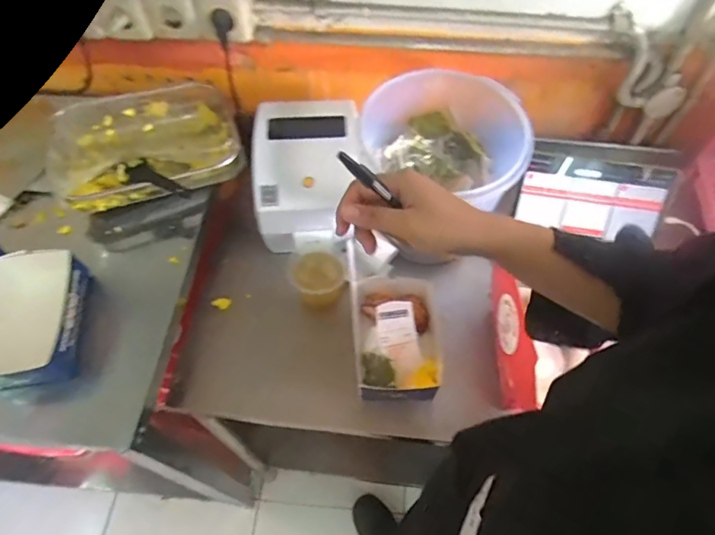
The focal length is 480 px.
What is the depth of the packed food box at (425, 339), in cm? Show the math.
Edges: (399, 278), (399, 400)
Physical size ≈ 19.0 cm
Apparent size = 400 - 278 = 122 px
Depth = focal length * physical size / apparent size = 480 * 19.0 / 122 = 74.8 cm
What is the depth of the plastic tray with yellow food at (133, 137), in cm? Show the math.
Edges: (45, 168), (235, 122)
Physical size ≈ 33.2 cm
Apparent size = sqrt((235 - 45)^2 + (168 - 122)^2) = 195 px
Depth = focal length * physical size / apparent size = 480 * 33.2 / 195 = 81.7 cm
